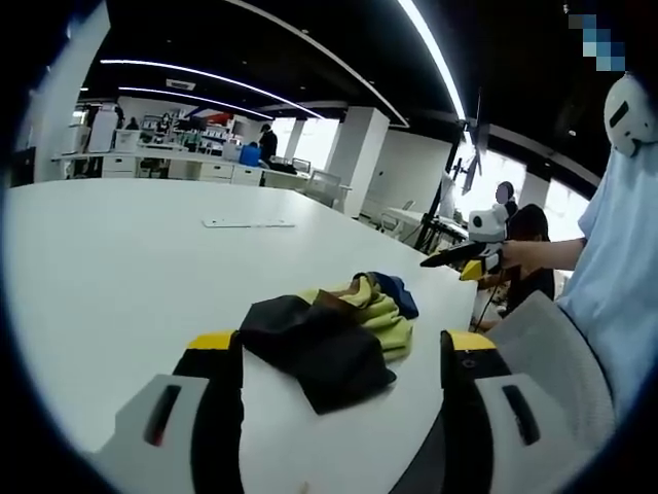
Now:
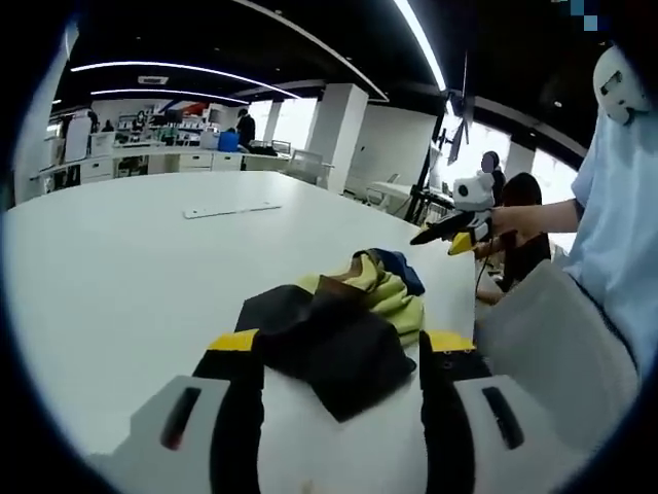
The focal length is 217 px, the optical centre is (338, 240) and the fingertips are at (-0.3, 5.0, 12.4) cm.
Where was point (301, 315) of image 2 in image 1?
[297, 319]
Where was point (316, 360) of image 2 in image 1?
[307, 362]
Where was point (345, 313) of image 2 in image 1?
[337, 324]
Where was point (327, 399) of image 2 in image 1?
[314, 400]
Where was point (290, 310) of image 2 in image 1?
[289, 315]
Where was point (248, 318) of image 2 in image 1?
[254, 319]
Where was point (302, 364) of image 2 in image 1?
[295, 366]
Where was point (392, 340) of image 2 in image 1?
[376, 354]
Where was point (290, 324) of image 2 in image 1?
[288, 326]
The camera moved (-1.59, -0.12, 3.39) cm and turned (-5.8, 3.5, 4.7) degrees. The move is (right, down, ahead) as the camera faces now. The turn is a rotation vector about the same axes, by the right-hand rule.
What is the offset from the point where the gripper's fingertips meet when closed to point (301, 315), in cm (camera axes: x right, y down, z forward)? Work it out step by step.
Same point in image 1: (297, 319)
Lens distortion: too large to triangulate
Depth by eye ≈ 18.6 cm
Right of the camera ≈ -3.4 cm
Down from the camera ≈ 6.8 cm
Offset = (right, down, depth) - fingertips = (-3.4, 6.8, 18.6) - (-0.3, 5.0, 12.4) = (-3.1, 1.8, 6.2) cm
Between the fingers? no
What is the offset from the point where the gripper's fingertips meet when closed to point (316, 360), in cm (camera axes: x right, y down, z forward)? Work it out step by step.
Same point in image 1: (307, 362)
Lens distortion: too large to triangulate
Depth by eye ≈ 17.2 cm
Right of the camera ≈ -2.0 cm
Down from the camera ≈ 10.8 cm
Offset = (right, down, depth) - fingertips = (-2.0, 10.8, 17.2) - (-0.3, 5.0, 12.4) = (-1.7, 5.8, 4.8) cm
Between the fingers? no
